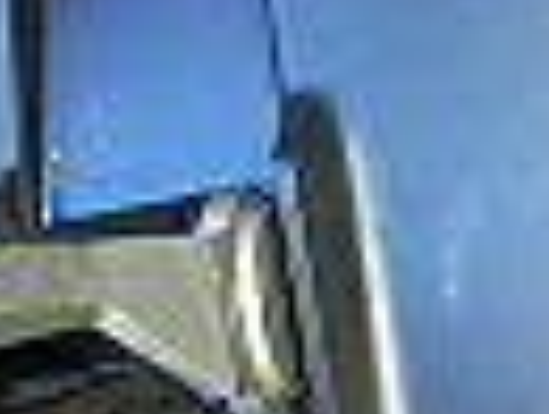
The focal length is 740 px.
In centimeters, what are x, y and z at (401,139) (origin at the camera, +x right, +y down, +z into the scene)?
(7.0, -3.8, 42.1)

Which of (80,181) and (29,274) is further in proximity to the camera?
(80,181)

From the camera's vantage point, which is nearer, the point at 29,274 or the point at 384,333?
the point at 29,274

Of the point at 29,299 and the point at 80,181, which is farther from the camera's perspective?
the point at 80,181

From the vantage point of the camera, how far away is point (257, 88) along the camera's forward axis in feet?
1.593

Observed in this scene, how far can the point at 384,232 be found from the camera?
41.7 cm

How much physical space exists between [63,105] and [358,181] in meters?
0.237

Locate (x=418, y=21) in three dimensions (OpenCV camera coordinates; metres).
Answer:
(0.080, -0.105, 0.429)

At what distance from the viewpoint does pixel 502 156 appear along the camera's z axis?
15.93 inches

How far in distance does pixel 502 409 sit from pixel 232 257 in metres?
0.160

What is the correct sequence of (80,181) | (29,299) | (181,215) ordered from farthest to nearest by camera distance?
(80,181)
(181,215)
(29,299)

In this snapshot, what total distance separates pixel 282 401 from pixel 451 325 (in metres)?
0.100

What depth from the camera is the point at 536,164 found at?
0.399m

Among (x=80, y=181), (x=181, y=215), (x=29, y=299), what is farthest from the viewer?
(x=80, y=181)

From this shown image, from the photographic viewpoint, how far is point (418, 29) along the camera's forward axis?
16.87 inches

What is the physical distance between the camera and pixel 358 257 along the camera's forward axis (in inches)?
16.42

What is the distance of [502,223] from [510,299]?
40 mm

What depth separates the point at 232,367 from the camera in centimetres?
34.8

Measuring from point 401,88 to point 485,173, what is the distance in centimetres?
6.7

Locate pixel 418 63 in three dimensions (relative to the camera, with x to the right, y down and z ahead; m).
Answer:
(0.079, -0.080, 0.426)

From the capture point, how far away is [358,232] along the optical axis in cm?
42.0

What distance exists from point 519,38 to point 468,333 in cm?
16.0

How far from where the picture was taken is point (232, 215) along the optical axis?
0.370 metres
